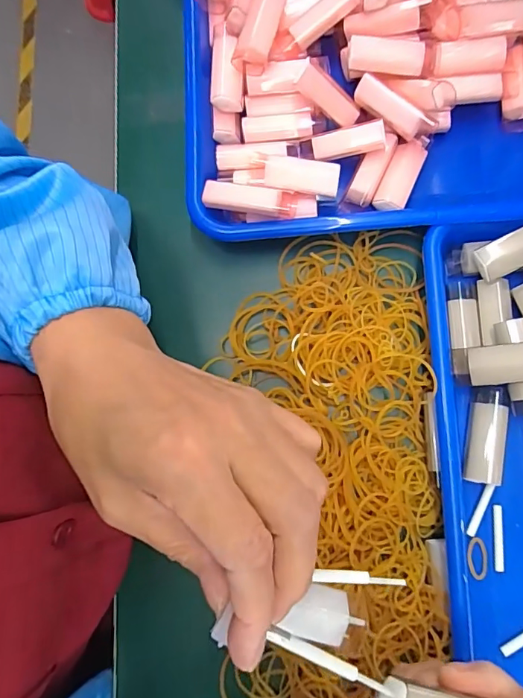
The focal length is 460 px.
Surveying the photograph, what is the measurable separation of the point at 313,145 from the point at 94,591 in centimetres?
30.7

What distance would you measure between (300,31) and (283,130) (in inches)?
2.59

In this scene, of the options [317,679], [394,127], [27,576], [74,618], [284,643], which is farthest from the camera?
[394,127]

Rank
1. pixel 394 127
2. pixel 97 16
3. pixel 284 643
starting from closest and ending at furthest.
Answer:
1. pixel 284 643
2. pixel 394 127
3. pixel 97 16

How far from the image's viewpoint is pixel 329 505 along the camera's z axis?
275 millimetres

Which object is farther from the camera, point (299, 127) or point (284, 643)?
point (299, 127)

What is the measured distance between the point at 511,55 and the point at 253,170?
20.7cm

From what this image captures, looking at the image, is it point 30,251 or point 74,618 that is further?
point 74,618

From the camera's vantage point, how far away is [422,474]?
284mm

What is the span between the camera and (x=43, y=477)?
21.9cm

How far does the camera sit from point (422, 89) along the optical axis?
0.944ft

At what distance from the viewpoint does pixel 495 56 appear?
29.9cm

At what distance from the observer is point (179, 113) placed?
0.353m

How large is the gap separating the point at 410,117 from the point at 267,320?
0.166 meters

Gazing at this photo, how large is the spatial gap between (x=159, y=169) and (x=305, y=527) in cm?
29.4

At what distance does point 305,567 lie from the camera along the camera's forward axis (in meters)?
0.172

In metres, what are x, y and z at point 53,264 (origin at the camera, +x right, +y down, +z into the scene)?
(-0.094, -0.039, 0.222)

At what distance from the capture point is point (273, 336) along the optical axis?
0.316 m

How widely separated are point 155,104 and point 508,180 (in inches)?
10.90

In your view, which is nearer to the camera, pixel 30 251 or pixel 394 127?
pixel 30 251

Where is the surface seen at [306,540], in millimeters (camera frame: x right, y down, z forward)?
(17, 70, 167)

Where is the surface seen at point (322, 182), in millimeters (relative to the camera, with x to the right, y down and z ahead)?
(42, -110, 297)

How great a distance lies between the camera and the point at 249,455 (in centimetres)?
17.6
